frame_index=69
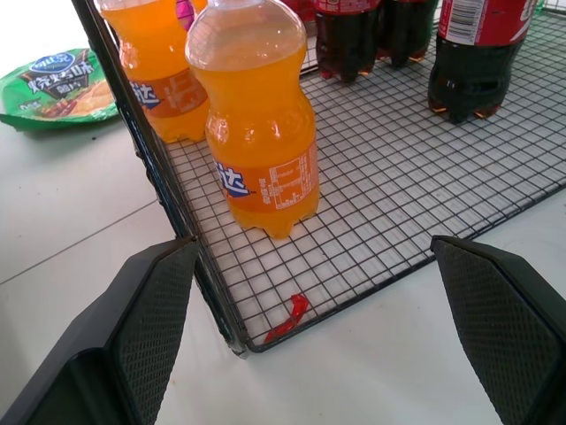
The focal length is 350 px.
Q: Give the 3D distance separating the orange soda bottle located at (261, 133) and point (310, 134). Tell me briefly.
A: Roughly 30 millimeters in a straight line.
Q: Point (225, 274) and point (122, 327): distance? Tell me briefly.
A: roughly 160 millimeters
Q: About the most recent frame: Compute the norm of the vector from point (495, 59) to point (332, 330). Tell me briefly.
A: 222 millimeters or so.
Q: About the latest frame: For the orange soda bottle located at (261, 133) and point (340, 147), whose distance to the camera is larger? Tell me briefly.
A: I'd go with point (340, 147).
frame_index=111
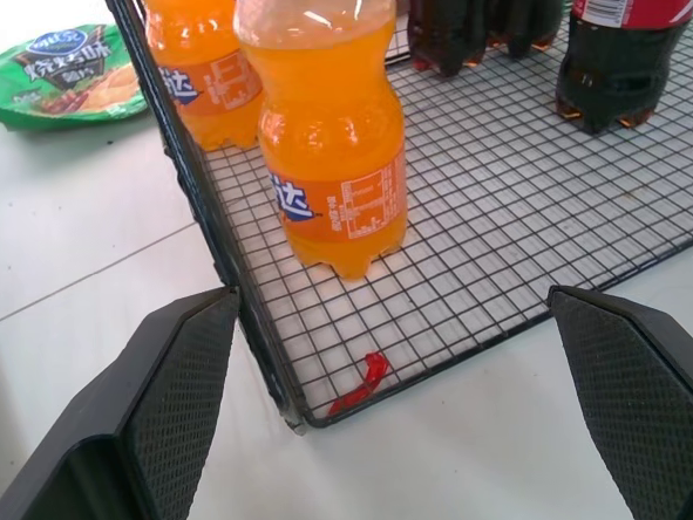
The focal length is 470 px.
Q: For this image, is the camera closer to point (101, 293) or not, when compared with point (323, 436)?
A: no
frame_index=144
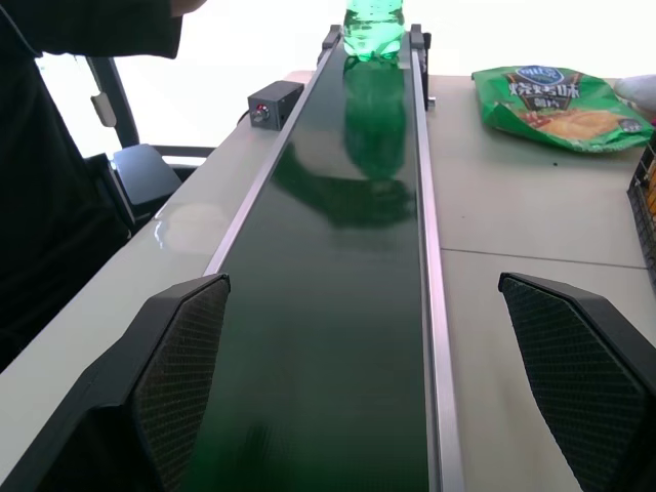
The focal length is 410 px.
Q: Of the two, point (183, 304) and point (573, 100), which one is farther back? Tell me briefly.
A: Point (573, 100) is more distant.
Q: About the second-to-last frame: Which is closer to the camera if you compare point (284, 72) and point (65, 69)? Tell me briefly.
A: Point (284, 72).
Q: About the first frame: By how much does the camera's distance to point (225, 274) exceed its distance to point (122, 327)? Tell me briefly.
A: Point (225, 274) sits 159 millimeters further back.
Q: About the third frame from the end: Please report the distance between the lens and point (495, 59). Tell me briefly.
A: It's roughly 247 millimeters from the lens.
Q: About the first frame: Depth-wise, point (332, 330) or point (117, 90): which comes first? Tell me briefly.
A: Should be point (117, 90).
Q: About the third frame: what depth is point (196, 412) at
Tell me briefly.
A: Depth: 76 millimeters.
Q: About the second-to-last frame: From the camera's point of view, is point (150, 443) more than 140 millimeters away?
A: no
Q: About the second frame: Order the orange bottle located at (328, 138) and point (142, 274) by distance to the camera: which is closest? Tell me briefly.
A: The orange bottle located at (328, 138), I think.
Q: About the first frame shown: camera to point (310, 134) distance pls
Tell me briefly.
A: 193 millimeters, roughly.
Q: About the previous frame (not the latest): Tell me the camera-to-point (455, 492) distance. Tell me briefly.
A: Roughly 159 millimeters from the viewpoint.
